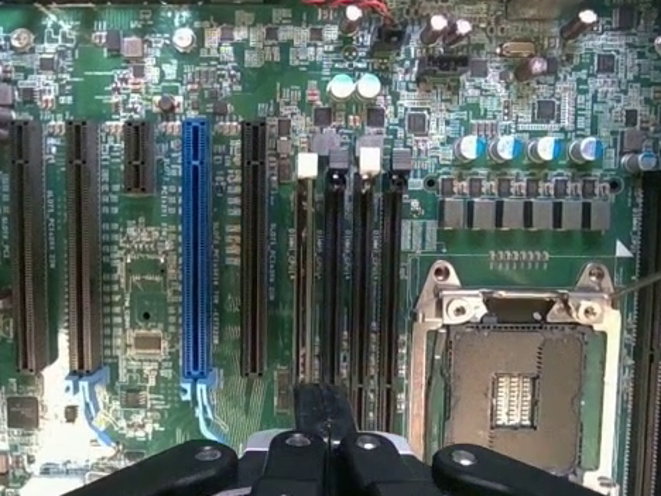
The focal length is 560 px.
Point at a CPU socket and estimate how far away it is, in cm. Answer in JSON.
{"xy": [514, 389], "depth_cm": 20.2}
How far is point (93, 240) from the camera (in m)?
0.198
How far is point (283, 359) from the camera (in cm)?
20.2
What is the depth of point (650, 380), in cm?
19.9
